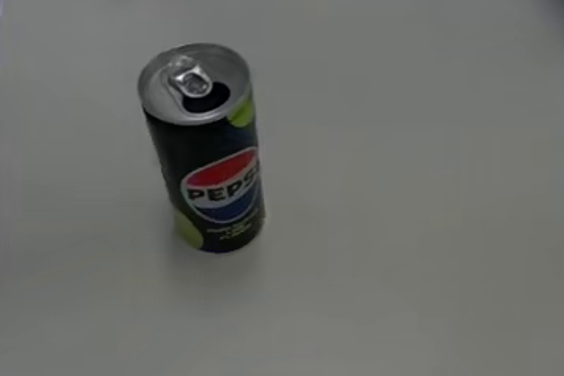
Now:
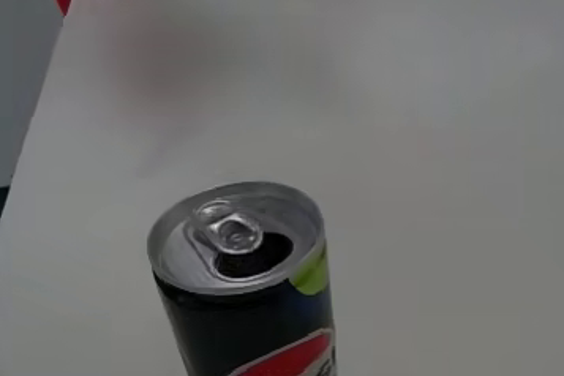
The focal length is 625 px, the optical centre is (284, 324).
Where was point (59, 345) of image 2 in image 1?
[60, 146]
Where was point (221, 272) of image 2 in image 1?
[186, 109]
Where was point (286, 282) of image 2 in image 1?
[225, 118]
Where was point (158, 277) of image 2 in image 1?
[145, 109]
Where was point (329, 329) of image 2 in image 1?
[254, 147]
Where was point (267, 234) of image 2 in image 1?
[215, 83]
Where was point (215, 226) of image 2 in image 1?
[181, 76]
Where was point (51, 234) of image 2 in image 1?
[41, 50]
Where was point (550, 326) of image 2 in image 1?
[421, 152]
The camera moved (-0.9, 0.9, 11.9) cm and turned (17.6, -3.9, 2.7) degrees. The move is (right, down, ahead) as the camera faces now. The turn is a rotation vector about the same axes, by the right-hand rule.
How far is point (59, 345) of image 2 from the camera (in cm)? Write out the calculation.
In image 1: (60, 146)
Lens distortion: small
Corrected for the turn = (60, 146) rotated by (-17.6, 3.9, -2.7) degrees = (111, 353)
Parallax in x = 111 - 59 = 52 px
Pixels from centre = 111 - 284 = -173 px
Depth = (focal length * move right - pixels from centre * move ahead) / parallax = (625 * (-0.9) - (-173) * 11.9) / 52 = (-562.5 - (-2058.7)) / 52 = 1496.2 / 52 = 28.8 cm
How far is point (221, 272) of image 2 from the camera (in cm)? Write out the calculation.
In image 1: (186, 109)
Lens distortion: small
Corrected for the turn = (186, 109) rotated by (-17.6, 3.9, -2.7) degrees = (229, 313)
Parallax in y = 313 - 272 = 41 px
Pixels from centre = 313 - 324 = -11 px
Depth = (focal length * move down - pixels from centre * move ahead) / parallax = (625 * 0.9 - (-11) * 11.9) / 41 = (562.5 - (-130.9)) / 41 = 693.4 / 41 = 16.9 cm
